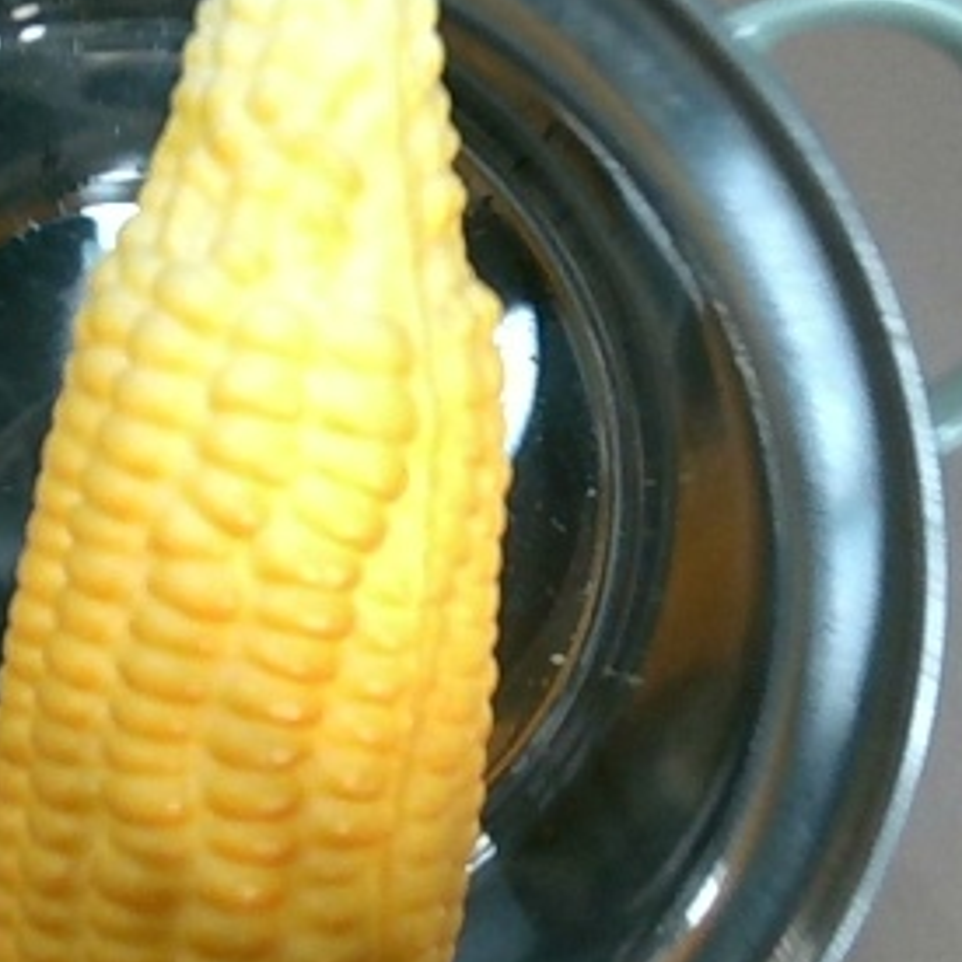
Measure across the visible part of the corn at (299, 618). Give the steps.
Physical span ≈ 4.0 cm
Opposite edges: (18, 589), (491, 639)
Apparent span = √((491 - 18)² + (639 - 589)²) = 476 px
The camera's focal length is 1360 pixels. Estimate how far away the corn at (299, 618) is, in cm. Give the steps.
Depth = focal length · physical span / apparent span = 1360 · 4.0 / 476 = 11.4 cm
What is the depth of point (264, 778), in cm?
10.8
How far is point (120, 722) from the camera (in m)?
0.109
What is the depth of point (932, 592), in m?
0.189
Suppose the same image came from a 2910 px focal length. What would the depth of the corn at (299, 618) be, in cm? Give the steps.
Depth = focal length · physical span / apparent span = 2910 · 4.0 / 476 = 24.5 cm
